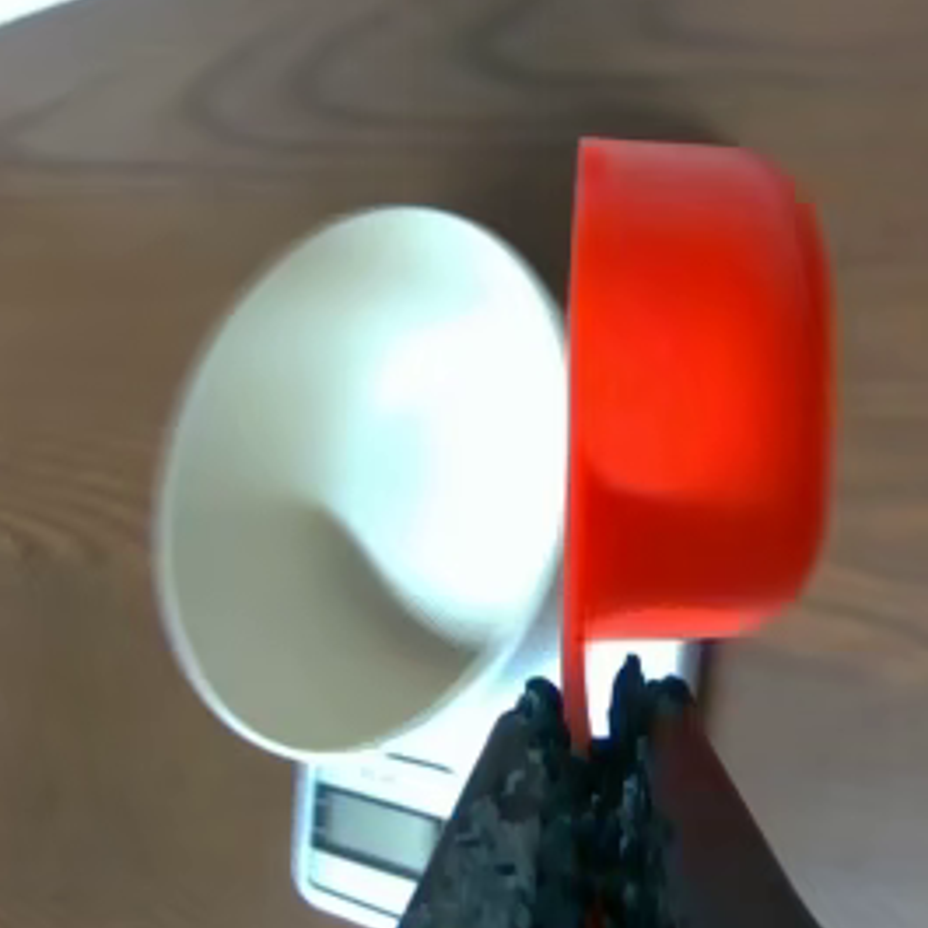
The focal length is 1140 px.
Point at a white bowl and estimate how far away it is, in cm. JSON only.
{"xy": [372, 425], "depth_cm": 42.0}
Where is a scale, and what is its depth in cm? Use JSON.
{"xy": [372, 803], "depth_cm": 40.8}
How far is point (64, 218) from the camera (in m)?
0.664
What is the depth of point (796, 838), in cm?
33.9
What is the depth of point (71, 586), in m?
0.569
